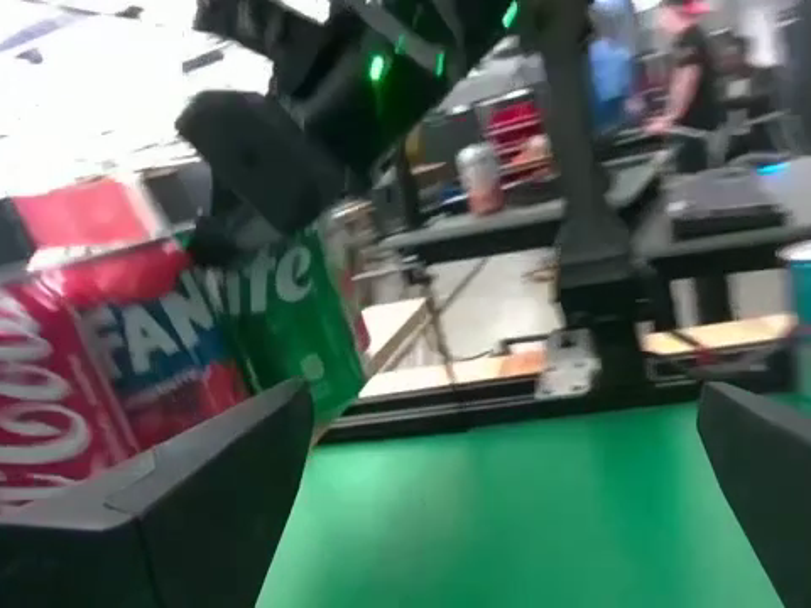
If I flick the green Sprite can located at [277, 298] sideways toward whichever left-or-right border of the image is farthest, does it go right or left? right
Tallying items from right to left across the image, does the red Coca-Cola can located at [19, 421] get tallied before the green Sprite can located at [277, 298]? no
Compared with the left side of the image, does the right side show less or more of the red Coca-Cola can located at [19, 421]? less
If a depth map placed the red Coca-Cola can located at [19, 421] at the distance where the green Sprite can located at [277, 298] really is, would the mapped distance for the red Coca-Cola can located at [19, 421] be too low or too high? too high
